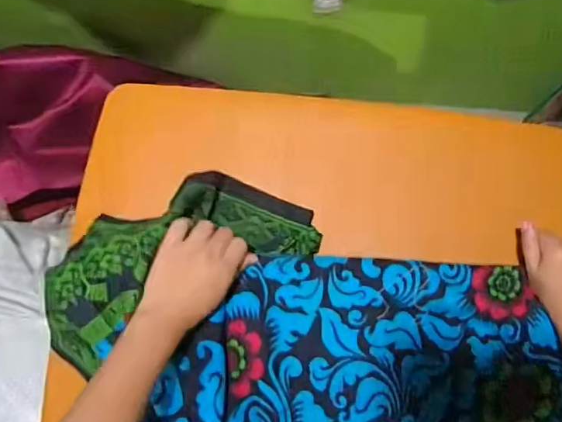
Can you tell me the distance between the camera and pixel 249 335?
506 mm

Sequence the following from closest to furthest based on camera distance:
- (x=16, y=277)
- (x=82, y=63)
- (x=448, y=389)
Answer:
1. (x=448, y=389)
2. (x=16, y=277)
3. (x=82, y=63)

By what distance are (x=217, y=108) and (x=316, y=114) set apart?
16.5 cm

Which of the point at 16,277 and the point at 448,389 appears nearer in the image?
the point at 448,389

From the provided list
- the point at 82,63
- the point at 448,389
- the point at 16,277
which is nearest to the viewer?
the point at 448,389

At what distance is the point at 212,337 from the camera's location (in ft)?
1.654

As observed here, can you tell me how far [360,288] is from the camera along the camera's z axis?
1.636ft

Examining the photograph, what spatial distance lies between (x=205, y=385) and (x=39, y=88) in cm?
88.4

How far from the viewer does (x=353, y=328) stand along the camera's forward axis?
50.5cm

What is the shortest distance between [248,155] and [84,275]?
399 millimetres

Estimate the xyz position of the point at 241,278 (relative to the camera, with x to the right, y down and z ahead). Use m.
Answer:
(-0.037, 0.073, 0.515)

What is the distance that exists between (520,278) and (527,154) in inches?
11.50

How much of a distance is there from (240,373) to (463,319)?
0.805 feet

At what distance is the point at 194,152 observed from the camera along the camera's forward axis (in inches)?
31.36

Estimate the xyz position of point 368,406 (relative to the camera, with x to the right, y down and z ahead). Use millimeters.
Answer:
(93, 205, 479)

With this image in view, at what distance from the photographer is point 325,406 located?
1.644ft

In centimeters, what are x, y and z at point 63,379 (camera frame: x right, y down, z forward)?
(-22.2, 18.1, 53.9)

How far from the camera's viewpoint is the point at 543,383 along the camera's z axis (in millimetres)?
477

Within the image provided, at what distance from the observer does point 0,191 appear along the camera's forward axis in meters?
1.014

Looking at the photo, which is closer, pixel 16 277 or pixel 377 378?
pixel 377 378

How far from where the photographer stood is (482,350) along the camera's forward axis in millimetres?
490

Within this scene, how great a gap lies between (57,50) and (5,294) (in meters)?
0.564
